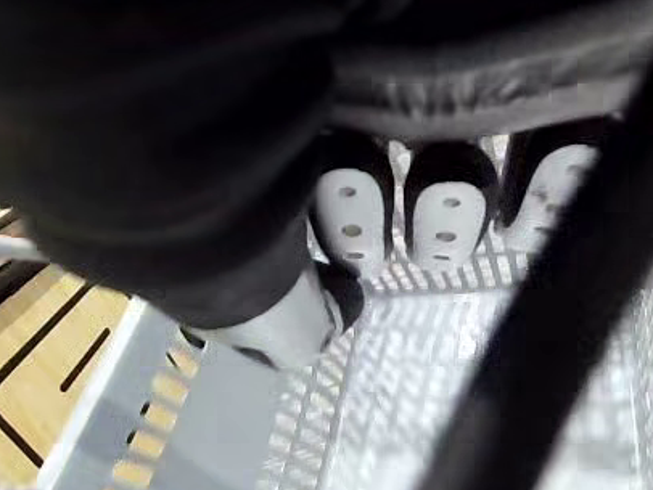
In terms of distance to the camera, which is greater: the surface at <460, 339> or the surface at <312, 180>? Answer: surface at <460, 339>
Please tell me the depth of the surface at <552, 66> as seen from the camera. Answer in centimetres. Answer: 6.3
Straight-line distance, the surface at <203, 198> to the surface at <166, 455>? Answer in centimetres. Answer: 21.0
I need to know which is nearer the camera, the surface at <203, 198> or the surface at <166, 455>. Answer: surface at <203, 198>
